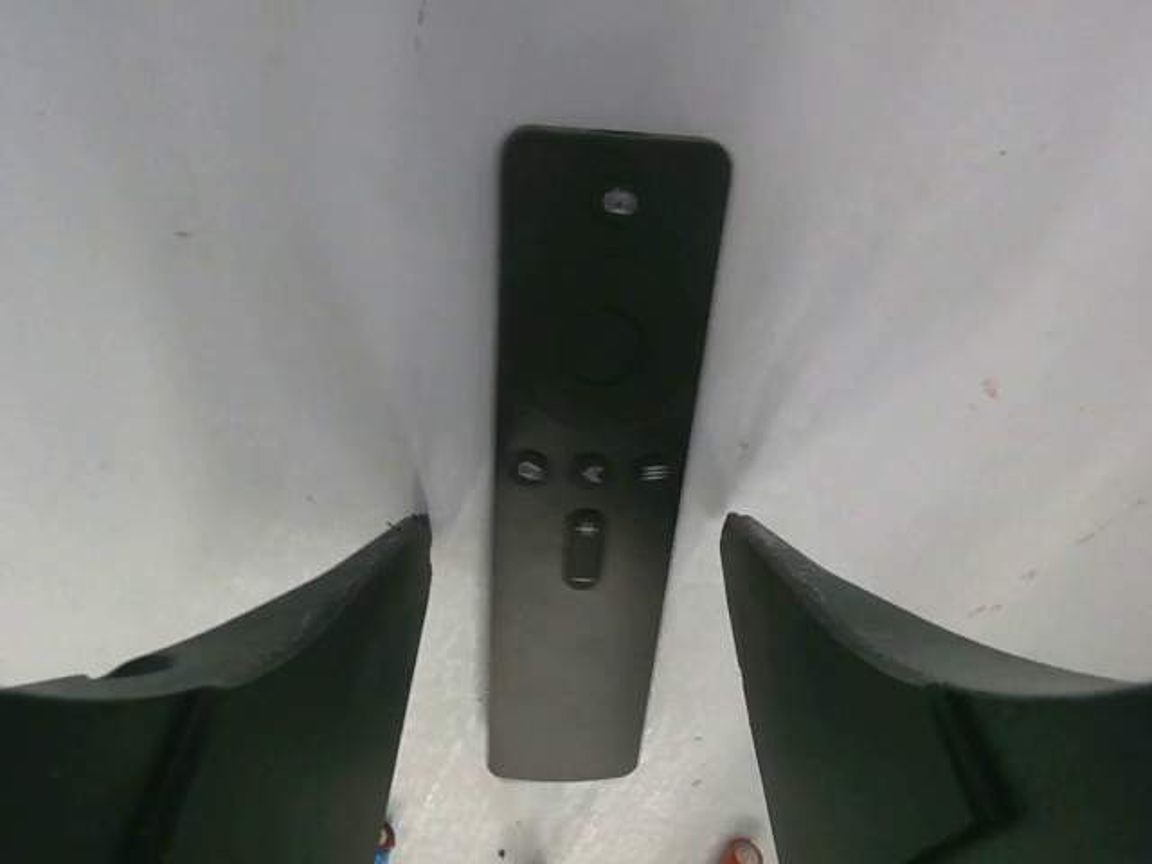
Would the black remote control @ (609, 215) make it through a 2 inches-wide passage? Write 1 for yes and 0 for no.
1
